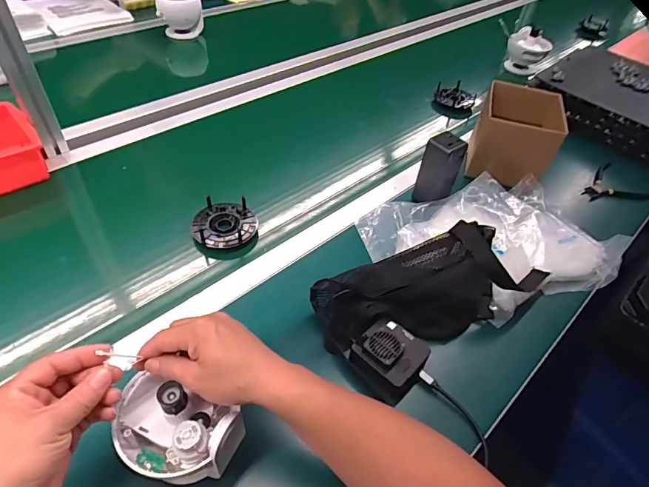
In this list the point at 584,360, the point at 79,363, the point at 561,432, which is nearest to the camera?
the point at 79,363

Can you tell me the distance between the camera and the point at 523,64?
42.22 inches

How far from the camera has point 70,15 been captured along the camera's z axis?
3.851 feet

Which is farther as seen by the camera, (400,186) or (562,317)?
(400,186)

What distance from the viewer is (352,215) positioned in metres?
0.747

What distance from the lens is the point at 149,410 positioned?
1.363ft

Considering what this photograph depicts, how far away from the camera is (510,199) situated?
725 mm

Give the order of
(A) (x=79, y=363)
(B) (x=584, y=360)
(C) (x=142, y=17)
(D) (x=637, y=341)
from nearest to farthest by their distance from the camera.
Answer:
(A) (x=79, y=363)
(D) (x=637, y=341)
(B) (x=584, y=360)
(C) (x=142, y=17)

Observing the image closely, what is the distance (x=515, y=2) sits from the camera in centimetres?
148.7

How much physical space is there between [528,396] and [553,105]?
26.62 inches

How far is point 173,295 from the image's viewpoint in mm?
626

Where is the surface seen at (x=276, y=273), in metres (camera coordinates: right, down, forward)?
(-0.073, 0.045, 0.637)

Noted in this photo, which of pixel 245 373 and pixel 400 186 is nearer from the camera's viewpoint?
pixel 245 373

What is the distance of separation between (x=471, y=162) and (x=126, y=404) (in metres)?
0.690

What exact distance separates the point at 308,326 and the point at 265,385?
0.212m

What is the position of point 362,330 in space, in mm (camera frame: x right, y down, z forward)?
(49, 111, 537)

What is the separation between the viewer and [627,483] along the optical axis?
90.4cm

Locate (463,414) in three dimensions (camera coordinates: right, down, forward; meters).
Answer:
(0.166, 0.205, 0.503)

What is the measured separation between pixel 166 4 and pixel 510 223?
1043 mm

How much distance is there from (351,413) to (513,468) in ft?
3.347

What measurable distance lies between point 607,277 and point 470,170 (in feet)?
0.967

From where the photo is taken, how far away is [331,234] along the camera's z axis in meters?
0.699

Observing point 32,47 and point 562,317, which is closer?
point 562,317
